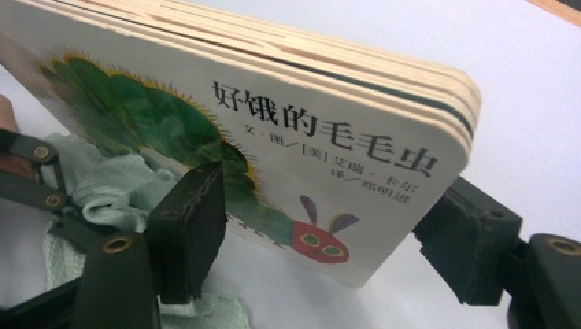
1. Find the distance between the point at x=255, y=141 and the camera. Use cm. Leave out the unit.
6.8
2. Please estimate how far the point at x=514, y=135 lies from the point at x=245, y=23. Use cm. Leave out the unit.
22.1
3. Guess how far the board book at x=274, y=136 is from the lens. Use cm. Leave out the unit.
7.0
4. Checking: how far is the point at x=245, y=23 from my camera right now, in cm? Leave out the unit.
6.0
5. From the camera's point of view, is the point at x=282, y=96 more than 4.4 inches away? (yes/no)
no
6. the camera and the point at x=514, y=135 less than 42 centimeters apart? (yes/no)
yes
